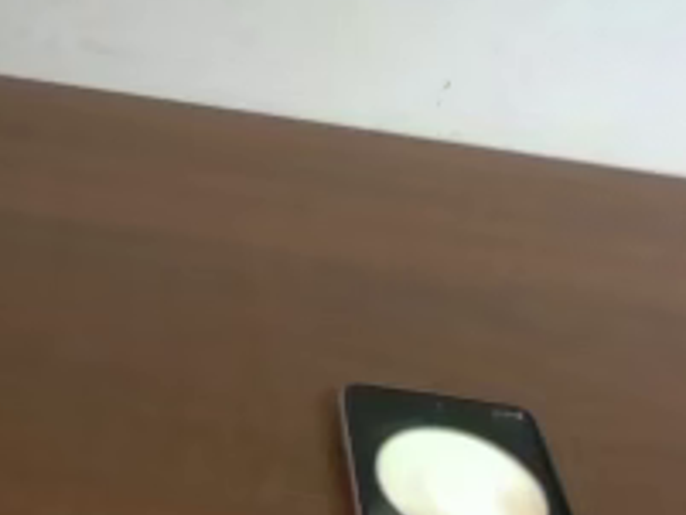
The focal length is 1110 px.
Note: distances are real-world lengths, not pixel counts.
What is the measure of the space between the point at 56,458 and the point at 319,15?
0.330 meters

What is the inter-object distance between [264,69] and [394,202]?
0.379ft

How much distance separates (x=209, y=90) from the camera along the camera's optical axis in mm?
622

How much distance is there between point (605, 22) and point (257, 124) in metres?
0.191

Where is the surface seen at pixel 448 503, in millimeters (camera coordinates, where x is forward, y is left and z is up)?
(375, -32, -79)

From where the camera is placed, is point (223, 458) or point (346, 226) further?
point (346, 226)

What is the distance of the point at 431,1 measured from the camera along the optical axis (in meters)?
0.610

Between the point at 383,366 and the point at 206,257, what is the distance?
95 millimetres

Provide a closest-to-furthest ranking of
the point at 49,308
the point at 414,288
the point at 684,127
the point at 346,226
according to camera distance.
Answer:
the point at 49,308
the point at 414,288
the point at 346,226
the point at 684,127

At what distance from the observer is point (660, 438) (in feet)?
1.465

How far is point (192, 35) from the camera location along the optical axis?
1.984ft

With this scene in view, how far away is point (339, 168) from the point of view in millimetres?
589

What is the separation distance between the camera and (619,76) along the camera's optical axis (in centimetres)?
64.1

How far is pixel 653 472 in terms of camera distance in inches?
16.78

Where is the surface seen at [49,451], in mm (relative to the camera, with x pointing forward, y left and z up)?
(355, 96, -64)

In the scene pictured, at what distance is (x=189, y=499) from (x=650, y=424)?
0.190 meters

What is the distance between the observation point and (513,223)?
576 millimetres

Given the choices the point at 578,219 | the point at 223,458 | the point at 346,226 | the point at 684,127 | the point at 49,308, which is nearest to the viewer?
the point at 223,458

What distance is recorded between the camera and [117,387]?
392 mm

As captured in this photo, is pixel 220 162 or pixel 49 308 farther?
pixel 220 162

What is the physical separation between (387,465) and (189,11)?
0.310 m

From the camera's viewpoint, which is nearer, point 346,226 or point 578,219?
point 346,226

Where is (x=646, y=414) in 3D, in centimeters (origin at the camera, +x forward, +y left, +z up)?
(45.8, -11.3, -6.0)
